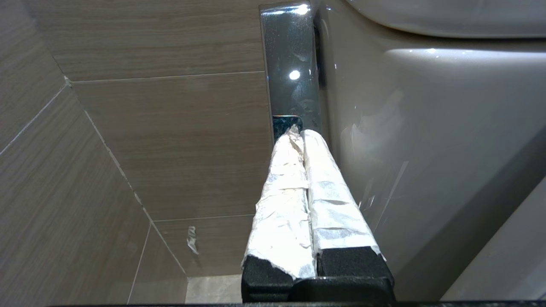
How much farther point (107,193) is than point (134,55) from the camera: 81 mm.
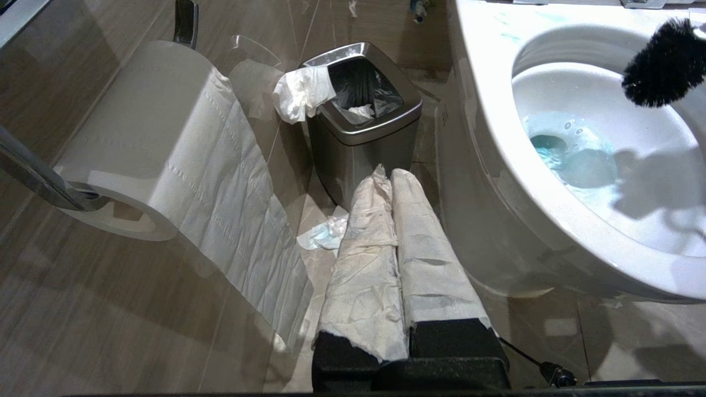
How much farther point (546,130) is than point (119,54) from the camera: 404 mm.
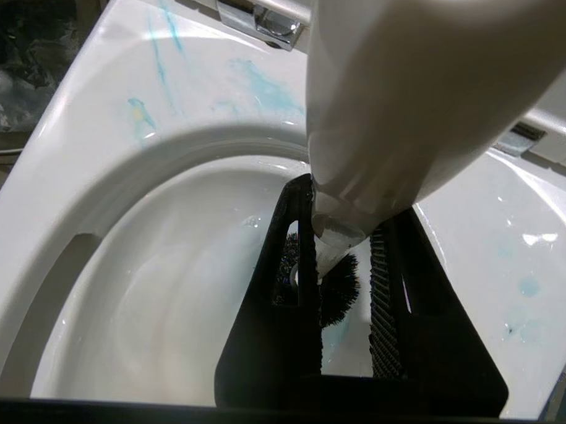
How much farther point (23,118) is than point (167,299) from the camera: 82 mm.
